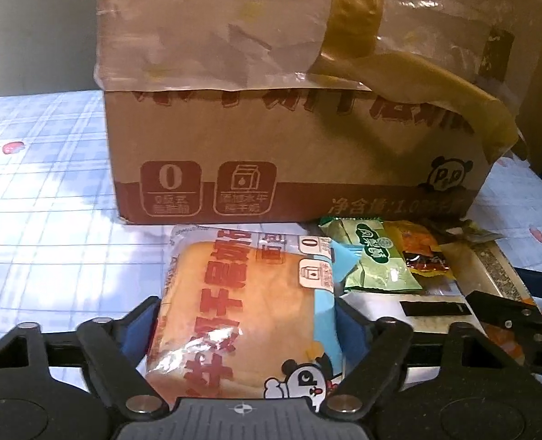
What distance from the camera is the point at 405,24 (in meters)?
0.150

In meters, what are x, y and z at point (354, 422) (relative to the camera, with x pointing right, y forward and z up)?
(0.017, 0.056, -0.039)

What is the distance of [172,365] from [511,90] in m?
0.273

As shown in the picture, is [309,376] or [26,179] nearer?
[309,376]

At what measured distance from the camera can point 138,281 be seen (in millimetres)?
183

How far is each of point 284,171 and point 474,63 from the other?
5.76 inches

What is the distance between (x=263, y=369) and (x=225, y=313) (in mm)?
27

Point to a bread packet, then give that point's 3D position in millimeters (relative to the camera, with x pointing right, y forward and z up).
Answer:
(247,311), at (-9, 129, -36)

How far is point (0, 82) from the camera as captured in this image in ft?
2.512

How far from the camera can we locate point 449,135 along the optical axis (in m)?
0.212

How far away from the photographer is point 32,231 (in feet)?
0.626

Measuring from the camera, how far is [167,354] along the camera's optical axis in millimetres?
111

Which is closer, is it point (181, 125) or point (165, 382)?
point (165, 382)

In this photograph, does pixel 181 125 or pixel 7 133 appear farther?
pixel 7 133

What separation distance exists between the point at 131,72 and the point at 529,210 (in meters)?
0.435

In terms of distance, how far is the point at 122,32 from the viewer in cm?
12.7

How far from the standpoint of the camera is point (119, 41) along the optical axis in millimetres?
130

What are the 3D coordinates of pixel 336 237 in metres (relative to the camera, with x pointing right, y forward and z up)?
(0.042, 0.219, -0.011)
